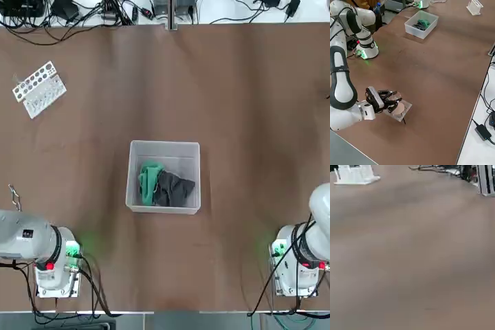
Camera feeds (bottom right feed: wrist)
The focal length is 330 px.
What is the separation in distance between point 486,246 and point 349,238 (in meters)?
0.409

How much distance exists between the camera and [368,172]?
1.608 m

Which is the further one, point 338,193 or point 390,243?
point 338,193

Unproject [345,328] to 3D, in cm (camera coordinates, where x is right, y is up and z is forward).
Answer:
(-10.6, -13.3, 55.5)

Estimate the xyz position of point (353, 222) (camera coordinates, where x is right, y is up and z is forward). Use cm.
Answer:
(-18.0, 7.8, 107.9)

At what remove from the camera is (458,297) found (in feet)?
1.839

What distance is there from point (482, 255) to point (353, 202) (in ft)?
2.468

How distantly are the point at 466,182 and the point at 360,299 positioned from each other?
2.610ft

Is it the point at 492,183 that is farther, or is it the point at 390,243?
the point at 492,183

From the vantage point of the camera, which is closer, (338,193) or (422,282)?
(422,282)

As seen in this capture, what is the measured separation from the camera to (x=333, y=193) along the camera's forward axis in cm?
153.3

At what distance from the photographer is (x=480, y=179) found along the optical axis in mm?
1059

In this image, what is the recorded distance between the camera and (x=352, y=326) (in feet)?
1.831

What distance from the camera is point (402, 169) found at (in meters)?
1.768

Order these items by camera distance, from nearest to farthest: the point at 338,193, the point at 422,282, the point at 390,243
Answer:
the point at 422,282
the point at 390,243
the point at 338,193

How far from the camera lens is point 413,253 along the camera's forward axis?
30.27 inches

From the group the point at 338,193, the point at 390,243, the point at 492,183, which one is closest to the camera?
the point at 390,243

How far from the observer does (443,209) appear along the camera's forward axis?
3.347 feet

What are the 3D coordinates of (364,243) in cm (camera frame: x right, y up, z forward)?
(-12.0, 1.0, 89.5)

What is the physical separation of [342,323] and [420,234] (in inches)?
14.28

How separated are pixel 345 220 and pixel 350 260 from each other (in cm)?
33.1

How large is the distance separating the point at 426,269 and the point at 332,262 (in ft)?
0.842

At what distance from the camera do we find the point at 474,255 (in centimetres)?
69.2
